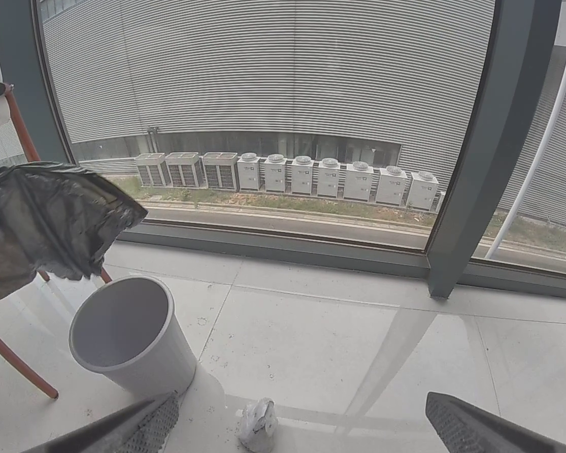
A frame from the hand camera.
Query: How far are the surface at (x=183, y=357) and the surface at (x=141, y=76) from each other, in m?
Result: 0.811 metres.
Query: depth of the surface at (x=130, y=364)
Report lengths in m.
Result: 0.370 metres.
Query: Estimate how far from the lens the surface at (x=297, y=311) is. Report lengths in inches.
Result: 28.8 inches.
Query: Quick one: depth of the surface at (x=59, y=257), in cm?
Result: 30.4 centimetres.
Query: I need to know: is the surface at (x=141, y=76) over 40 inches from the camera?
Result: No.
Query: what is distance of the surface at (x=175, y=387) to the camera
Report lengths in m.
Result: 0.503 metres.
